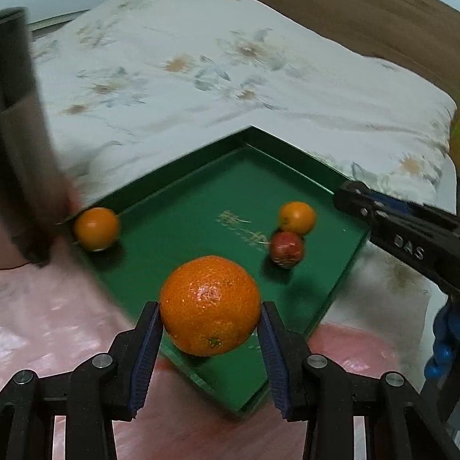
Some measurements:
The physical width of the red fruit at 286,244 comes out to 31 millimeters.
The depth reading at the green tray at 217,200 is 303 millimeters.
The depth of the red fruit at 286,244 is 233 millimeters.
